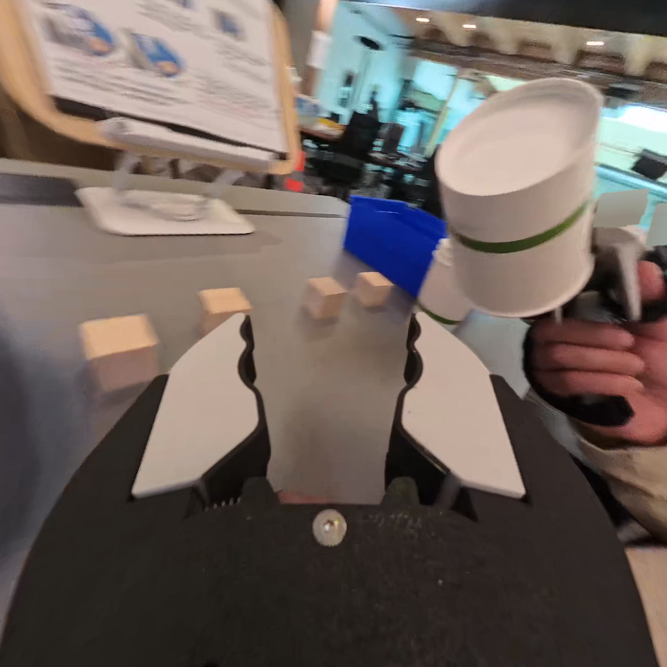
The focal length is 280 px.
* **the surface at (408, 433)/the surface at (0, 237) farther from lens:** The surface at (0, 237)
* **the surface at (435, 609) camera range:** 4.0 cm
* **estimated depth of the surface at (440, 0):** 364.7 cm
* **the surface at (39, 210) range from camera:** 36.5 cm
